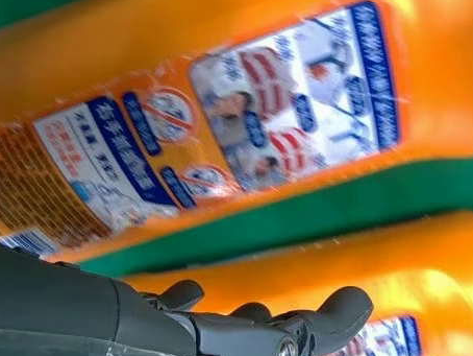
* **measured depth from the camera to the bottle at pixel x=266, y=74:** 13.3 centimeters
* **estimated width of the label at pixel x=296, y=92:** 5.7 centimeters
